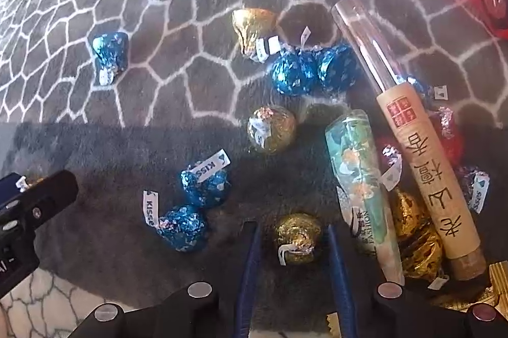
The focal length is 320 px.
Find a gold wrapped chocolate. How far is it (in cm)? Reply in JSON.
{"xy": [297, 238], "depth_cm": 11.7}
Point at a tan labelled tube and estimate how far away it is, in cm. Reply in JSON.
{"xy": [430, 169], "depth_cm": 10.8}
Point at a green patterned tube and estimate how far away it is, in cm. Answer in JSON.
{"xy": [357, 179], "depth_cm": 11.3}
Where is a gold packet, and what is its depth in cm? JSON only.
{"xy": [506, 295], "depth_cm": 9.1}
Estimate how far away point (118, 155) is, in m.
0.15
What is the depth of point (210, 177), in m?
0.12
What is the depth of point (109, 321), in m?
0.06
